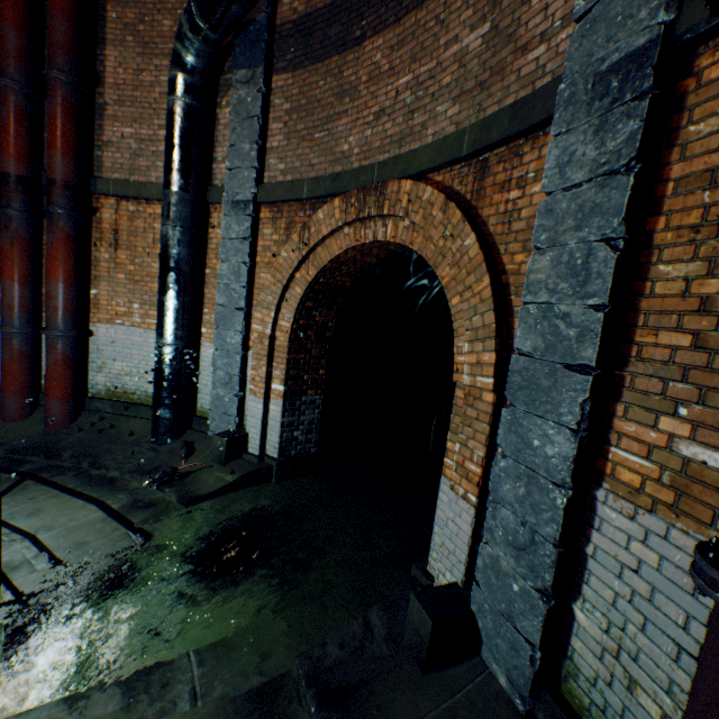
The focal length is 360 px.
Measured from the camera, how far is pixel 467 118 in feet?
11.8

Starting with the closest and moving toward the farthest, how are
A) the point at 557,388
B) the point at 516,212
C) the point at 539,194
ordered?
the point at 557,388, the point at 539,194, the point at 516,212

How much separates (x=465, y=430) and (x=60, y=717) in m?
3.72

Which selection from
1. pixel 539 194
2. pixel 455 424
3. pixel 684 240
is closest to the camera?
pixel 684 240

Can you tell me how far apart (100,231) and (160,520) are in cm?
560

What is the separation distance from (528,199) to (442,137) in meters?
1.50

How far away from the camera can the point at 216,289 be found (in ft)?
21.8

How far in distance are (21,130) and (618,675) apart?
10.1 metres

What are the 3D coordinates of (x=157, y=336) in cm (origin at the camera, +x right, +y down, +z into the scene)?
(-357, -41, 636)

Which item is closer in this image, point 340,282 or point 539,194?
point 539,194

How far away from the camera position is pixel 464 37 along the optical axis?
366 centimetres

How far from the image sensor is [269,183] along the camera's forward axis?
6000 millimetres

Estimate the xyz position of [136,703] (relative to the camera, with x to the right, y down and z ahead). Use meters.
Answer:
(-1.67, 2.58, 2.70)

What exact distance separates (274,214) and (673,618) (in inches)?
250

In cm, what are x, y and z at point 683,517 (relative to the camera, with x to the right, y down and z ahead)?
(164, 80, 182)

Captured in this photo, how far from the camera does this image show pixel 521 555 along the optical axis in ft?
8.40

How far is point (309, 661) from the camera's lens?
3018 mm

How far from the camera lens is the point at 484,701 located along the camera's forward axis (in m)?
2.60

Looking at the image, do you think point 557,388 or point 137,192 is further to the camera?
point 137,192

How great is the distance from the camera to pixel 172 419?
21.4 ft

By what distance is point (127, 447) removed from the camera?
6.45m

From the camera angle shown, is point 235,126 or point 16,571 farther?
point 235,126

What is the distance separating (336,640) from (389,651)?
0.48 meters
